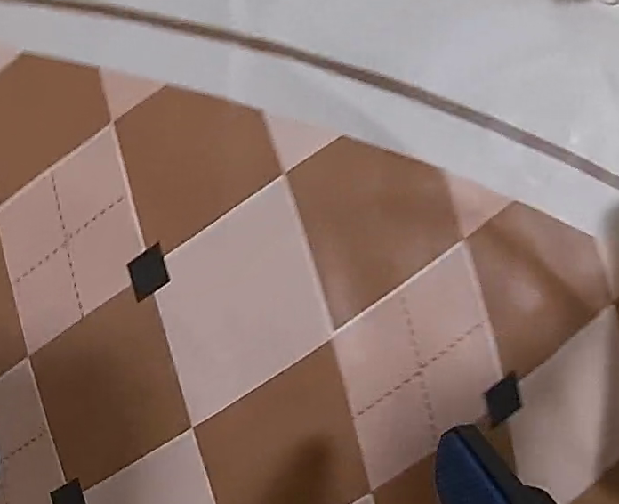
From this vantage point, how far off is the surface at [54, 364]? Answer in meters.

Roughly 0.159 m.

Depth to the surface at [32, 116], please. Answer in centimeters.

Roughly 16.8 cm.

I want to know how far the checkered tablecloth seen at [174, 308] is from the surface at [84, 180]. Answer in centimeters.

Roughly 5.2 cm.

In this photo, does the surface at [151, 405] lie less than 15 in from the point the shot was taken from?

Yes.

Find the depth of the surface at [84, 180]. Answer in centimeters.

Roughly 16.6 cm.

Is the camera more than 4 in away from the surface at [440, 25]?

Yes.

